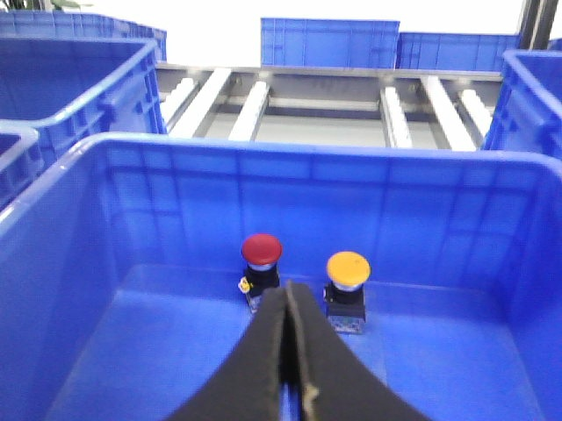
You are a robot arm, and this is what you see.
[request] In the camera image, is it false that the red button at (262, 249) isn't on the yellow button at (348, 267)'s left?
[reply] Yes
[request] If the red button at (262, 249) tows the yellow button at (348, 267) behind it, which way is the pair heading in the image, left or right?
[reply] Left
